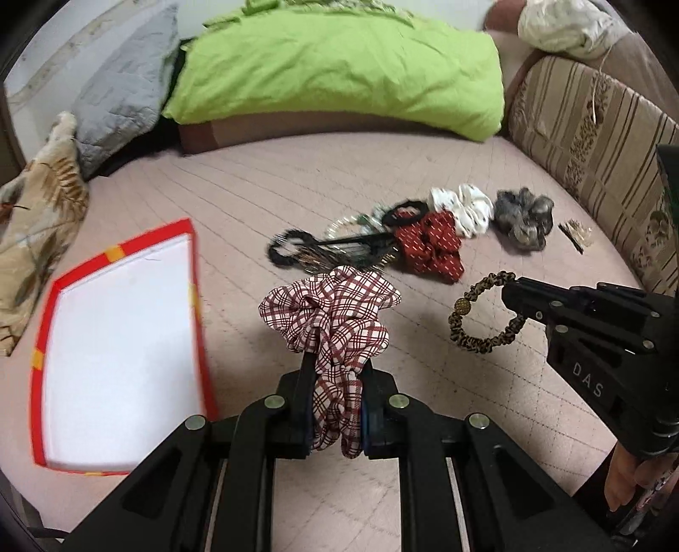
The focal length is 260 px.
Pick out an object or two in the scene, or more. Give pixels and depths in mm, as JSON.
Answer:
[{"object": "red-and-white plaid scrunchie", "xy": [335, 314], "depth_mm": 111}, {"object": "red-edged white box lid", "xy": [122, 340], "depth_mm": 196}]

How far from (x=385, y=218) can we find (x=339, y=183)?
10.9 centimetres

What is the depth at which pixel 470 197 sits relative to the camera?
0.965 ft

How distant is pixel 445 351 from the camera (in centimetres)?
20.9

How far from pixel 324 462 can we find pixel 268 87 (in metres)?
0.531

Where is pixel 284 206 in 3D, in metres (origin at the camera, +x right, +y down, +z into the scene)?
(-0.069, -0.103, 0.327)

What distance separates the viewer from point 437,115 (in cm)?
42.9

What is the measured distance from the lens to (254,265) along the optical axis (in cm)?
26.7

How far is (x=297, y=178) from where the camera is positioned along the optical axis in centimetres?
36.6

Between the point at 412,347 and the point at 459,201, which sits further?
the point at 459,201

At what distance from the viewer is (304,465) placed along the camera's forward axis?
0.153 m

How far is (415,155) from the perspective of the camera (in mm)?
421

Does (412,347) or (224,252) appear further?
(224,252)

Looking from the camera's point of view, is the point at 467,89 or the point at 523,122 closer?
the point at 467,89

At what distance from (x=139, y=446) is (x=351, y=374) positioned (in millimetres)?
200

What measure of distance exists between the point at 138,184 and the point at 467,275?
59.9 centimetres

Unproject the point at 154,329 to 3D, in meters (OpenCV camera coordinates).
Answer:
(-0.179, 0.044, 0.208)

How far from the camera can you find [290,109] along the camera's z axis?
0.415 metres
